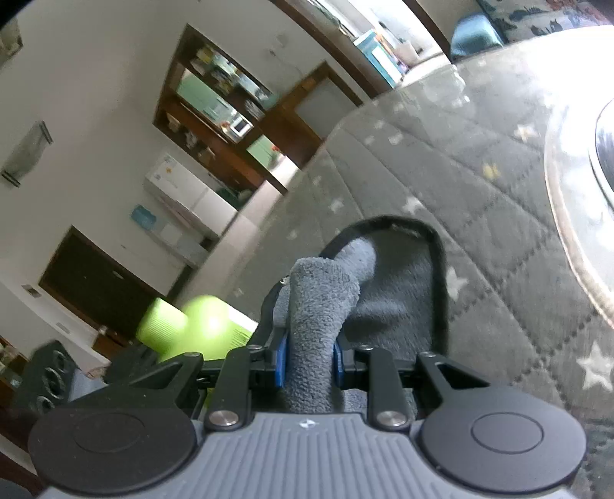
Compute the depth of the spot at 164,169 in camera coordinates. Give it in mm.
3201 mm
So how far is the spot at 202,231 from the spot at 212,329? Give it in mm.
3774 mm
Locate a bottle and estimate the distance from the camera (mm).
200,326, 149 mm
